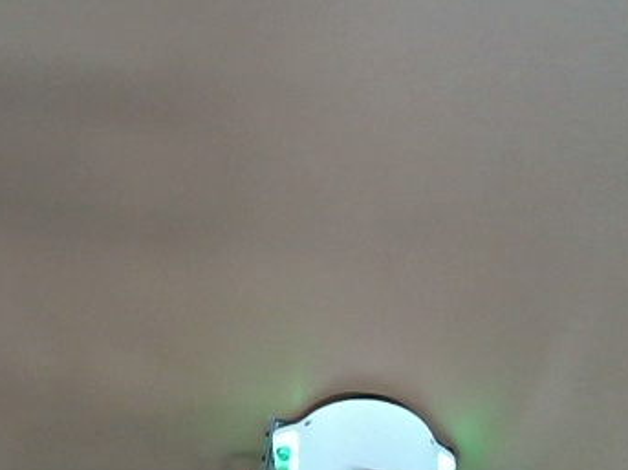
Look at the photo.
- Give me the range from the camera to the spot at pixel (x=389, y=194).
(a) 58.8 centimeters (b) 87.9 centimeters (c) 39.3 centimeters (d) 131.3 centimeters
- (a)
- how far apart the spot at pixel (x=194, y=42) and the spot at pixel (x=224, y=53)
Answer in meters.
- 0.023 meters.
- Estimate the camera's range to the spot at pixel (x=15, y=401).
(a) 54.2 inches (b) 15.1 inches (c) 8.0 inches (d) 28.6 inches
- (d)
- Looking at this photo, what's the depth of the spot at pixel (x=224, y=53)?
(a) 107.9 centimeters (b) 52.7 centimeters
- (b)
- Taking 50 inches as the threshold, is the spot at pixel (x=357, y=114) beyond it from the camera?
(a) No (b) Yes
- (a)
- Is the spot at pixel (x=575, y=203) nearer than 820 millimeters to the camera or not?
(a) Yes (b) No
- (a)
